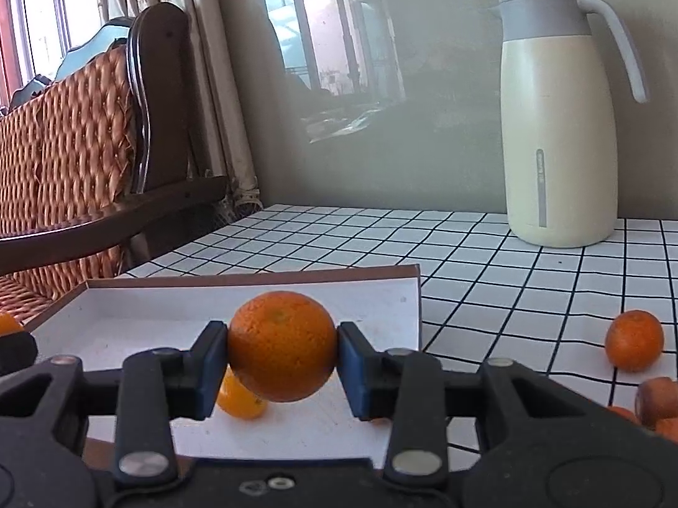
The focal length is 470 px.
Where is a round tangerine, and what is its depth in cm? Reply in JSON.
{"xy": [281, 337], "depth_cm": 12.2}
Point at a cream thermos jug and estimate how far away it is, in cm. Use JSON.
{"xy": [557, 115], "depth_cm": 38.6}
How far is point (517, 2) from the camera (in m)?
0.382
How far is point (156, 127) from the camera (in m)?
0.766
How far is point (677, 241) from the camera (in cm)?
35.8
